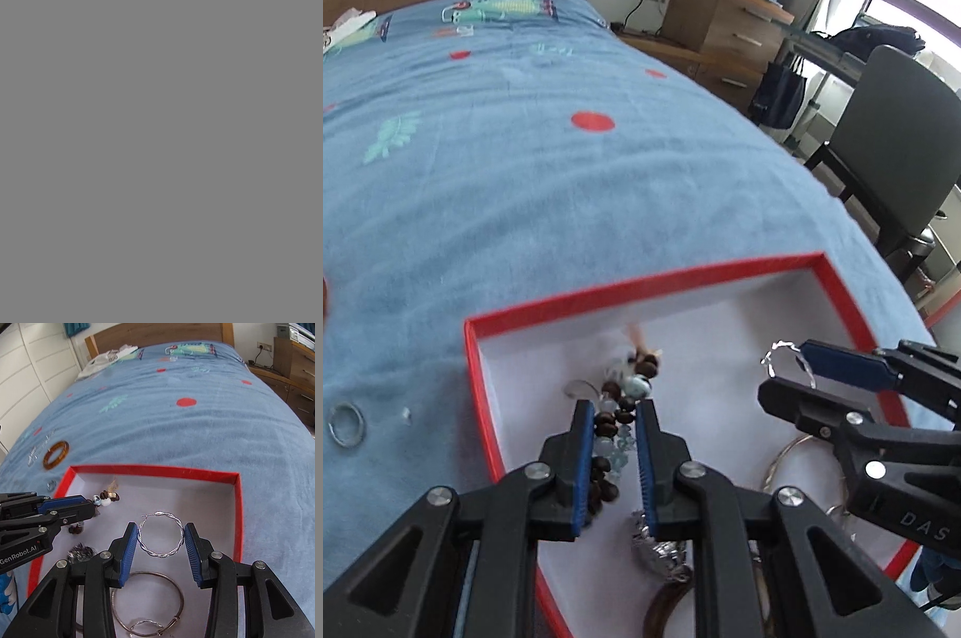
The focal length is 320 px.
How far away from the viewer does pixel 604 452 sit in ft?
0.383

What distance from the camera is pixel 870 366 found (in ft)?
0.440

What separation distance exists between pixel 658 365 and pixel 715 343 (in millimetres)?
43

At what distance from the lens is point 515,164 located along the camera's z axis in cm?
20.9

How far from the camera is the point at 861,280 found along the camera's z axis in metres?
0.251

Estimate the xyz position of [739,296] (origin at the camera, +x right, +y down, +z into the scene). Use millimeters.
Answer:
(58, -13, 184)

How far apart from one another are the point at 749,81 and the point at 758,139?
4.617 feet

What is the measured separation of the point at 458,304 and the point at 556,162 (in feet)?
0.461

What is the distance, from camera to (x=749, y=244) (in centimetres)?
22.3

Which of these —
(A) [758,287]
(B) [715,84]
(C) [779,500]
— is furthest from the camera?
(B) [715,84]

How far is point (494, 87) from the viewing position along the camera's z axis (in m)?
0.290

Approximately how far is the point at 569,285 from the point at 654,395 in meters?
0.072

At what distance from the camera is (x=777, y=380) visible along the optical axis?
13.2cm

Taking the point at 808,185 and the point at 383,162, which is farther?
the point at 808,185

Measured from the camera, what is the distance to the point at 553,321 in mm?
127

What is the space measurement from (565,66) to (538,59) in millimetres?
62

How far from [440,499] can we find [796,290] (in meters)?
0.214

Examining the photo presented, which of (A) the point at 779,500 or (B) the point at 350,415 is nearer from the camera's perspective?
(A) the point at 779,500

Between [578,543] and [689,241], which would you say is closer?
[578,543]

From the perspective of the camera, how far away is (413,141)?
202 millimetres

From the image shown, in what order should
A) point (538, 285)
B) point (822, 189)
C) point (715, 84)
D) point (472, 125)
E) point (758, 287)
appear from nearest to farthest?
point (538, 285)
point (758, 287)
point (472, 125)
point (822, 189)
point (715, 84)

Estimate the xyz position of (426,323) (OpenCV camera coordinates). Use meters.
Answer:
(-0.103, 0.002, 0.131)

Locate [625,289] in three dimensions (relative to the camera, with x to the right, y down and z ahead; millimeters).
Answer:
(-7, -12, 132)
